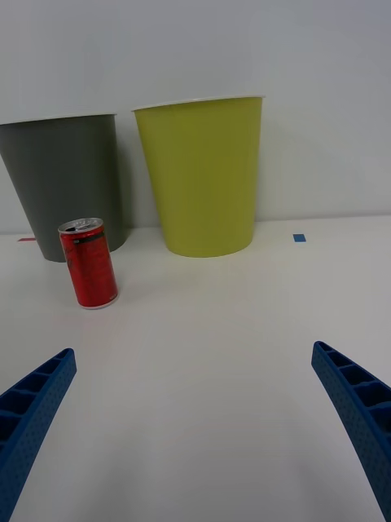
**What is the true length of the red can, not its size in pixels?
[A] 0.051 meters
[B] 0.110 meters**
[B]

**For my lab report, what is the width of the red can?
[A] 0.050 meters
[B] 0.027 meters**
[A]

**Depth to the gray bin, please.
[A] 0.495 meters
[B] 0.219 meters
[C] 0.329 meters**
[A]

**Give me the direct distance from the gray bin located at x=68, y=183 to the red can located at x=90, y=263.
[A] 0.106 meters
[B] 0.188 meters
[C] 0.333 meters
[D] 0.592 meters**
[B]

